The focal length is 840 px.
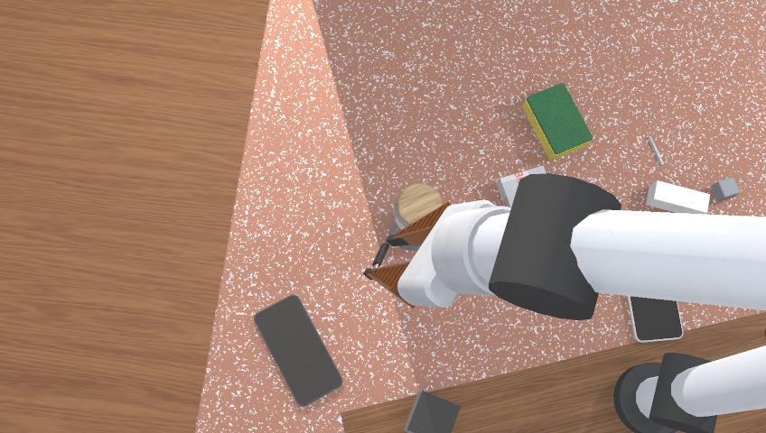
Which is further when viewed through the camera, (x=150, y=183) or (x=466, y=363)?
(x=150, y=183)

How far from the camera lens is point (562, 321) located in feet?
4.068

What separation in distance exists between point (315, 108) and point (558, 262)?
78.2 centimetres

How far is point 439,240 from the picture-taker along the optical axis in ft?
2.348

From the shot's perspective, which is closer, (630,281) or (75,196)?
(630,281)

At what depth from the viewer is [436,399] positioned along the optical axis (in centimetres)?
114.1

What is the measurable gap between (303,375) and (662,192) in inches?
23.71

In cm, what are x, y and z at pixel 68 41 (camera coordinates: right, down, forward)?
(-75.2, -42.0, 200.2)

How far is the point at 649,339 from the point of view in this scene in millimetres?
1231

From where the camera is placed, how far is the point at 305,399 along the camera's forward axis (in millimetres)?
1179

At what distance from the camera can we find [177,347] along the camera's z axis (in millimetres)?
1829

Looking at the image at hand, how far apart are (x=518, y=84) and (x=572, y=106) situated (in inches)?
3.80

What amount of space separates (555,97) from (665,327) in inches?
15.07

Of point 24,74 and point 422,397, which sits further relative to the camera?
point 24,74

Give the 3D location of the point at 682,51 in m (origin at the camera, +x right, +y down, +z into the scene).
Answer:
(0.490, -0.270, 1.371)

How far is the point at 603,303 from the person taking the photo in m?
1.251

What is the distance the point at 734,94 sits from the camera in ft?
4.450
